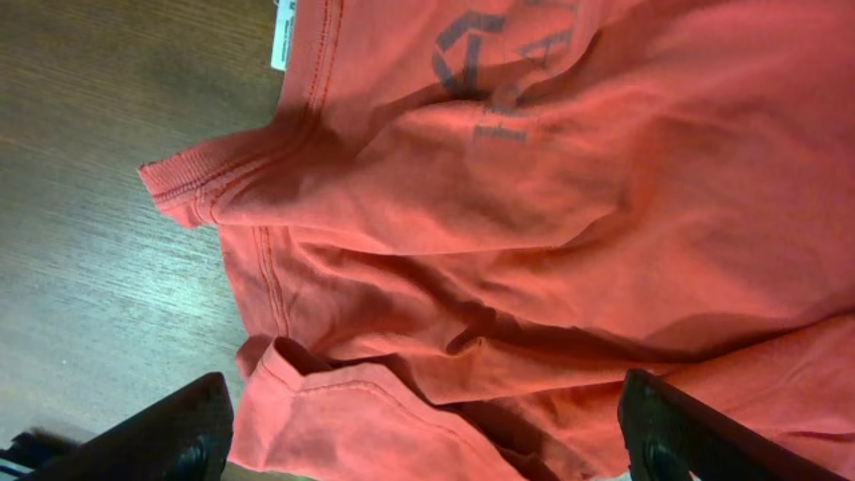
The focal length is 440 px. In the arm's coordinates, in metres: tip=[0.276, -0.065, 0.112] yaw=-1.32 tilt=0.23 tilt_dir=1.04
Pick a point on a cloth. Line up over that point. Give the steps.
Cloth: pixel (529, 207)
Spot straight below the gripper: (464, 251)
Error right in the picture ≈ 0.028 m
Error up in the picture ≈ 0.020 m
Picture right, in the arm's axes = (cos(yaw), sin(yaw)) = (cos(-1.32), sin(-1.32)) = (0.248, -0.969)
Picture up, in the arm's axes = (-sin(yaw), cos(yaw)) = (0.969, 0.248)
Move = error right × picture right + error up × picture up = 0.028 × (0.248, -0.969) + 0.020 × (0.969, 0.248) = (0.026, -0.022) m
Target = tip + move = (0.276, -0.065) + (0.026, -0.022) = (0.302, -0.087) m
Distance to move = √(0.026² + (-0.022)²) = 0.034 m
Already lined up (within 0.02 m)? 0.034 ≥ 0.02, so no
